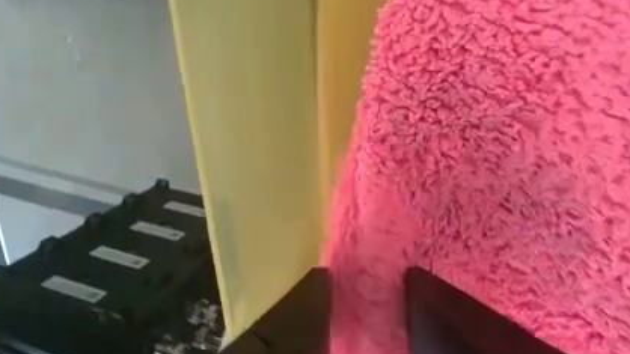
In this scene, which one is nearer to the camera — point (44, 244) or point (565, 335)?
point (565, 335)

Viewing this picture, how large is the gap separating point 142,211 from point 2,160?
1.34m

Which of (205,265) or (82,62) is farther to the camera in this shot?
(82,62)

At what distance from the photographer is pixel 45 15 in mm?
1209

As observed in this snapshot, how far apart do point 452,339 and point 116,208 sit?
1.243 ft

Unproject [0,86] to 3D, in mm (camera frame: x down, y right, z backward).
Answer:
(-248, -864, -1363)

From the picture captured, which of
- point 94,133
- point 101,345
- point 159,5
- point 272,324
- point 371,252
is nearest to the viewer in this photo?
point 272,324

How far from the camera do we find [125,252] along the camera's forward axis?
0.35m

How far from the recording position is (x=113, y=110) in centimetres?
124.9

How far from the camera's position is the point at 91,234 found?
36.6cm

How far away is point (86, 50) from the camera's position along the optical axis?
1.21m

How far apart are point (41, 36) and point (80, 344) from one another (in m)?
1.19

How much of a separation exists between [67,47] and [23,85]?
21.6cm

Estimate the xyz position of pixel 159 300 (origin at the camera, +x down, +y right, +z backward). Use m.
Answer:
(0.079, -0.100, -0.311)

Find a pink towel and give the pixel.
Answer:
(559, 154)

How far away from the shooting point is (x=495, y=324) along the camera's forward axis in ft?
0.25

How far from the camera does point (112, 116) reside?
125.7 centimetres

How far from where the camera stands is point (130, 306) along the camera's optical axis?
30.0 centimetres
